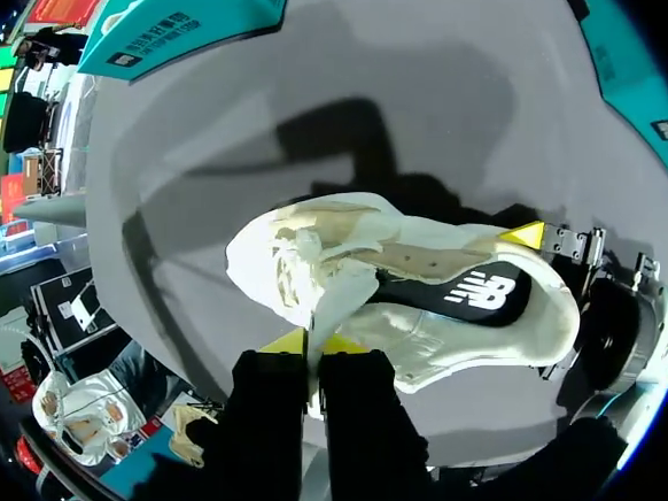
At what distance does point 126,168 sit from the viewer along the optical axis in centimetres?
30.6

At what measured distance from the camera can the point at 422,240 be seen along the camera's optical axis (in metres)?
0.140

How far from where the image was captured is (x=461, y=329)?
0.543 feet

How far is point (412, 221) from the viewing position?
151 mm

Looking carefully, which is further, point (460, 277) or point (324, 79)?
point (324, 79)

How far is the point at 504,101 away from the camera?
150 mm

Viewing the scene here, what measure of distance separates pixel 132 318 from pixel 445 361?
623mm

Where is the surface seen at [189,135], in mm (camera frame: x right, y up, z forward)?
(-186, 148, 248)

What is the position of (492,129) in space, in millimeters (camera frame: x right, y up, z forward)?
(143, 105, 163)

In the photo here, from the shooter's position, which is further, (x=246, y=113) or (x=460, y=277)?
(x=246, y=113)

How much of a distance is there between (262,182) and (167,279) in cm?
24.6

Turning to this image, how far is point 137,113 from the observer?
27.3 cm

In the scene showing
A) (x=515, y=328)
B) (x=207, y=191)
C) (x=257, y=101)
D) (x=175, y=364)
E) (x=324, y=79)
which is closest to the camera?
(x=515, y=328)

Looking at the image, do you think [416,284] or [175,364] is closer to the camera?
[416,284]

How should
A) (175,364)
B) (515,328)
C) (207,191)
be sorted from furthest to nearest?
(175,364) → (207,191) → (515,328)

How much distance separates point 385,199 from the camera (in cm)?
20.2

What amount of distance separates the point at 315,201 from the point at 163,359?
50.2 centimetres

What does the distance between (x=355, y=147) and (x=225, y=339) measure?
30.4 cm

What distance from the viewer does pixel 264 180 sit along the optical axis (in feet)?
0.772

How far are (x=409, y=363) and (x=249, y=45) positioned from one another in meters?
0.353

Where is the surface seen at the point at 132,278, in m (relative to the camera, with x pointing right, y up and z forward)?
(-0.410, -0.063, 0.369)

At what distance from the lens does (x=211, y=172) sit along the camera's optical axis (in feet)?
0.826

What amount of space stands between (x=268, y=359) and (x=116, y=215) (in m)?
0.508
